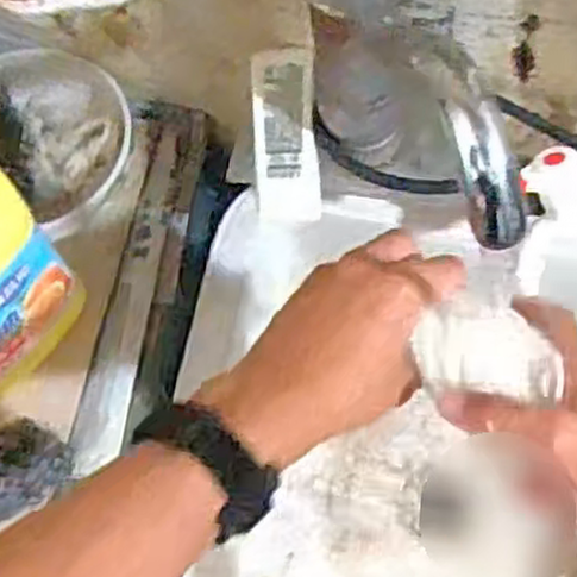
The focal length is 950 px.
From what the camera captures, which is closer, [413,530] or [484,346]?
[484,346]

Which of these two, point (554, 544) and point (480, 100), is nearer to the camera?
point (480, 100)

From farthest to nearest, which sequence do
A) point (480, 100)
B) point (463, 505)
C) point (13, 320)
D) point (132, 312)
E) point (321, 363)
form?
1. point (463, 505)
2. point (132, 312)
3. point (13, 320)
4. point (321, 363)
5. point (480, 100)

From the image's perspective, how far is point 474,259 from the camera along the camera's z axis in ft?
2.155

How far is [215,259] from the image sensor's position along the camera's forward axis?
0.780m

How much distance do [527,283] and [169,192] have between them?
0.977ft

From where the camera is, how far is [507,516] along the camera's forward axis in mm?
821

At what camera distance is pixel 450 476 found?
2.774 feet

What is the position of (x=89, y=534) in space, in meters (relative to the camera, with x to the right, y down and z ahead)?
(-0.073, 0.091, 0.362)

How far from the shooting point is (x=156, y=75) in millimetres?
721

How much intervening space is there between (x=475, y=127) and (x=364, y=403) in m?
0.155

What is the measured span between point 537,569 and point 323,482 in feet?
0.664

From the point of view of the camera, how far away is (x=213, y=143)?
799mm

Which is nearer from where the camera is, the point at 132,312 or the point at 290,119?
the point at 290,119

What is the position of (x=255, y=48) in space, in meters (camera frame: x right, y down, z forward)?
(-0.023, -0.166, 0.651)

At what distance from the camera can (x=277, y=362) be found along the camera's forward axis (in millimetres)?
435

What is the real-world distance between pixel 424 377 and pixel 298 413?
82 millimetres

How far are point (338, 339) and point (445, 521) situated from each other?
0.447m

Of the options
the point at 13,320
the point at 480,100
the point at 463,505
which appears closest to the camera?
the point at 480,100

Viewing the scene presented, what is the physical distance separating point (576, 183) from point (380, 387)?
24.8 cm

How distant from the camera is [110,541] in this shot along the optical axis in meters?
0.364

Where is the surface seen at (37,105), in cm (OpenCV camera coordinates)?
(-19.6, -14.4, 75.7)

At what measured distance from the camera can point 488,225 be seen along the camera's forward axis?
1.234 feet
